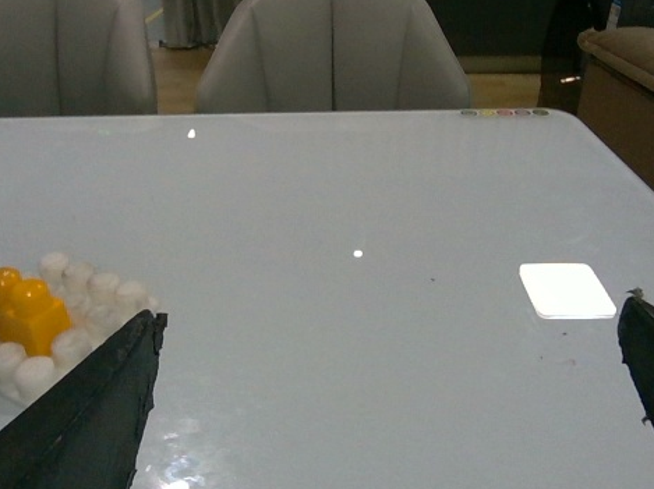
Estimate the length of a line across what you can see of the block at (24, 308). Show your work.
Real size ≈ 5.2 cm
Endpoints: (7, 342), (40, 279)
Size in pixels = √((40 − 7)² + (342 − 279)²) = 71 px
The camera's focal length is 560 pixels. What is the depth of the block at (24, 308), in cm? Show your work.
Distance from the camera = focal length × real size / size in pixels = 560 × 5.2 / 71 = 41.0 cm
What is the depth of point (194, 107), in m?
0.93
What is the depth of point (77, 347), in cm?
41.3
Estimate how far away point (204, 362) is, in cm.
43.8
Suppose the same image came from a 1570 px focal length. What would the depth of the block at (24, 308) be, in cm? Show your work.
Distance from the camera = focal length × real size / size in pixels = 1570 × 5.2 / 71 = 115.0 cm
